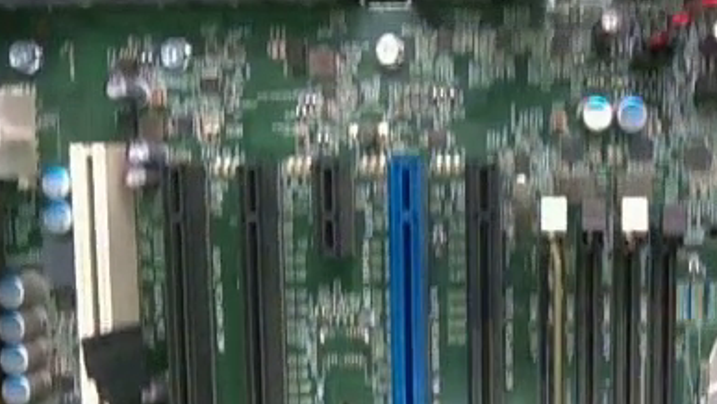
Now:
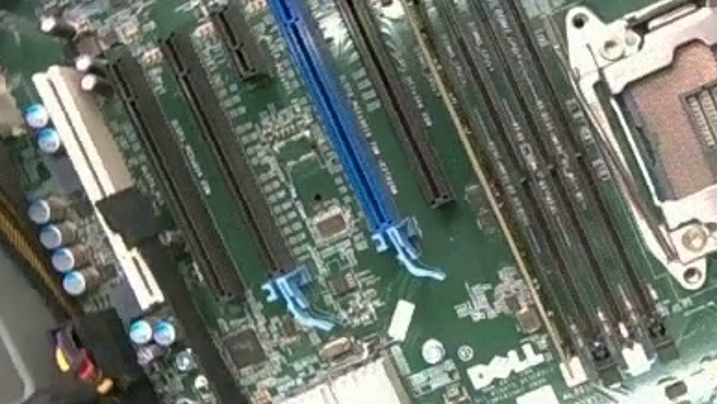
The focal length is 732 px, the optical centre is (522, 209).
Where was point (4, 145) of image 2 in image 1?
[2, 191]
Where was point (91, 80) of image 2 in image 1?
[139, 177]
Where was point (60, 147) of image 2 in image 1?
[68, 230]
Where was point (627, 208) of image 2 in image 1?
out of view
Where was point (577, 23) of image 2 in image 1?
out of view
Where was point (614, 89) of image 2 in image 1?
out of view
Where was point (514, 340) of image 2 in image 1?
out of view
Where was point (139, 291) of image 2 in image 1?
out of view
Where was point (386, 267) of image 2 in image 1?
out of view
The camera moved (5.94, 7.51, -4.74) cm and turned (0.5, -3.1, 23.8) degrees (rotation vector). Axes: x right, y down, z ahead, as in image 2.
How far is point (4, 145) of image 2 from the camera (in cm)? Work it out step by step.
Same point in image 1: (2, 191)
Lens distortion: too large to triangulate
Depth by eye ~ 25.6 cm
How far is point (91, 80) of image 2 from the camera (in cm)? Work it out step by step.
Same point in image 1: (139, 177)
Lens distortion: small
Corrected for the turn = (139, 177) rotated by (-0.5, 3.1, -23.8) degrees = (207, 329)
Shift in y = 329 - 80 = 249 px
Pixels from centre = 329 - 209 = 120 px
Depth = (focal length * move down - pixels from centre * move ahead) / shift = (732 * 7.51 - 120 * (-4.74)) / 249 = (5497.32 - (-568.8)) / 249 = 6066.12 / 249 = 24.4 cm
